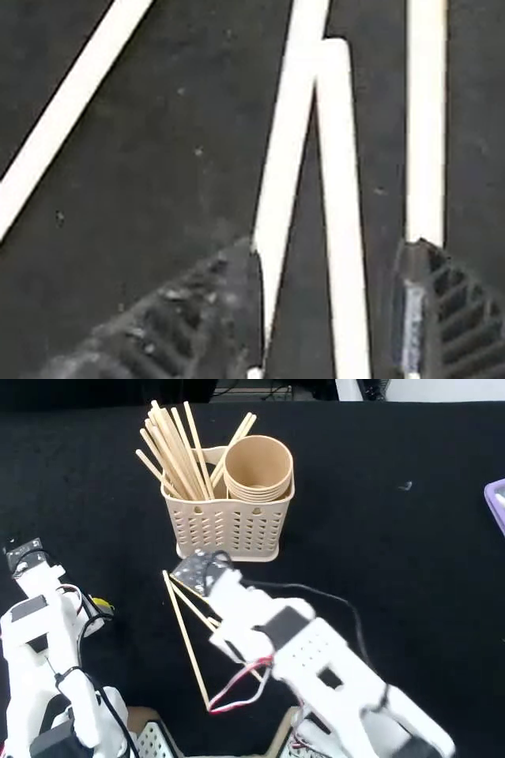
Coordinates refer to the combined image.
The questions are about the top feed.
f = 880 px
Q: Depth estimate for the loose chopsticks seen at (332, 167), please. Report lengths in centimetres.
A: Approximately 17.7 cm.
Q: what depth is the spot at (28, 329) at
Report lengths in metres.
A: It's about 0.184 m away.
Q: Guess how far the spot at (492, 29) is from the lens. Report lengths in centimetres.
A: That's 17.2 cm.
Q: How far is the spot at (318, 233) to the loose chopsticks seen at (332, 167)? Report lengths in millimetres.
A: Around 14 mm.
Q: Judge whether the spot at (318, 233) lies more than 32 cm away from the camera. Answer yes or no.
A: No
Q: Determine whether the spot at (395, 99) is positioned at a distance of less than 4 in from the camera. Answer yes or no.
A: No
